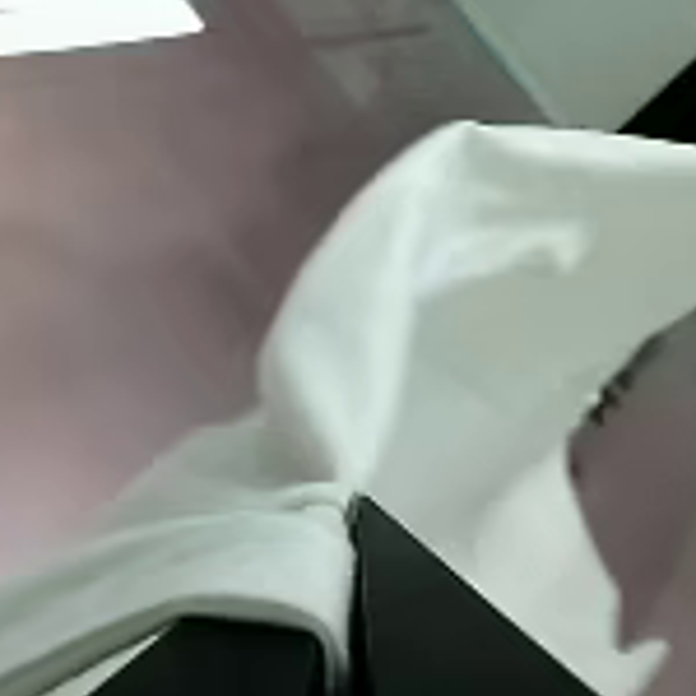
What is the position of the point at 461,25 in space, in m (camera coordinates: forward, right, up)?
(1.257, 0.127, 0.362)

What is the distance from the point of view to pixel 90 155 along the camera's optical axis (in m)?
0.742

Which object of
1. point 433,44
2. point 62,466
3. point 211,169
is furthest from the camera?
point 433,44

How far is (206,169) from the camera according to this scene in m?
0.807

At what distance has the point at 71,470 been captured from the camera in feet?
1.902

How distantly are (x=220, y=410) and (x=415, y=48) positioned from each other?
2.001 feet

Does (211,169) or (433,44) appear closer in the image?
(211,169)

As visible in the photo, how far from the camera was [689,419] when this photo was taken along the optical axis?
1045 mm

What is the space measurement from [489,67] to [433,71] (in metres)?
0.116

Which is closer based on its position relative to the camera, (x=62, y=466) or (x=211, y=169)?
(x=62, y=466)

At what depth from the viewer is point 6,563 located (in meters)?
0.525

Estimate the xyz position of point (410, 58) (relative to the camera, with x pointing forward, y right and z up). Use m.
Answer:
(1.128, 0.063, 0.292)

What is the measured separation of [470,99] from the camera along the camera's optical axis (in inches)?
45.24

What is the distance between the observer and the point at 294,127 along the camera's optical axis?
915 mm

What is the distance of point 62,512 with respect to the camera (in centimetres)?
56.2

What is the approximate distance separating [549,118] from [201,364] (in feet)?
2.307

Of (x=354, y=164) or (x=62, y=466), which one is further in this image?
(x=354, y=164)

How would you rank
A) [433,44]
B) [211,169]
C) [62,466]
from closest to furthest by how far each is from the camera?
[62,466], [211,169], [433,44]

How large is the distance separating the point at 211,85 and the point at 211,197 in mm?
133

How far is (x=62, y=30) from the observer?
80.8 centimetres

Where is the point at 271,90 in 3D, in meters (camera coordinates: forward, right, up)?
(0.928, -0.063, 0.214)

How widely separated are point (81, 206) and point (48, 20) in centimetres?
18.2

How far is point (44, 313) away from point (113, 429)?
8.1 centimetres
